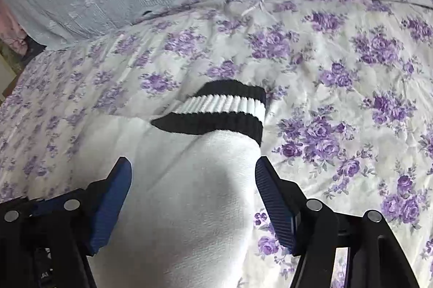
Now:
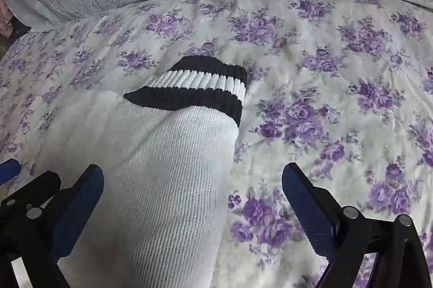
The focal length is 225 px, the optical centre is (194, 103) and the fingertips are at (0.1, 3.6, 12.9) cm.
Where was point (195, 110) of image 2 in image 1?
[220, 134]
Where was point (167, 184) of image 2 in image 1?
[196, 205]
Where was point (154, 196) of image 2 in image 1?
[184, 216]
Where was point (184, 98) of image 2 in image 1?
[208, 122]
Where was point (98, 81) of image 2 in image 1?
[122, 104]
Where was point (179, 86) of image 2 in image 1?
[204, 111]
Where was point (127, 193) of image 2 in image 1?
[160, 215]
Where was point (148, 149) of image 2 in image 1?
[177, 173]
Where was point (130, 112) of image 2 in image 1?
[158, 137]
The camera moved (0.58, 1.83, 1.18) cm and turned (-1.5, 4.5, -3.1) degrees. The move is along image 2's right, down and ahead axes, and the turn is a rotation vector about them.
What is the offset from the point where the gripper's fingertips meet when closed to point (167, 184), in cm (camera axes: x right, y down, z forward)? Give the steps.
In image 1: (196, 205)
Lens distortion: too large to triangulate
Estimated depth ≈ 12.7 cm
Right of the camera ≈ -1.6 cm
Down from the camera ≈ 4.8 cm
Offset = (right, down, depth) - fingertips = (-1.6, 4.8, 12.7) - (0.1, 3.6, 12.9) = (-1.7, 1.2, -0.2) cm
Is that point where the fingertips would close? maybe
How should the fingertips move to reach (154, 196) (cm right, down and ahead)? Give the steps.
In image 1: (184, 216)
Lens distortion: too large to triangulate
Estimated depth ≈ 12.3 cm
Right of the camera ≈ -2.4 cm
Down from the camera ≈ 5.5 cm
Offset = (right, down, depth) - fingertips = (-2.4, 5.5, 12.3) - (0.1, 3.6, 12.9) = (-2.5, 1.9, -0.6) cm
Is that point where the fingertips would close? maybe
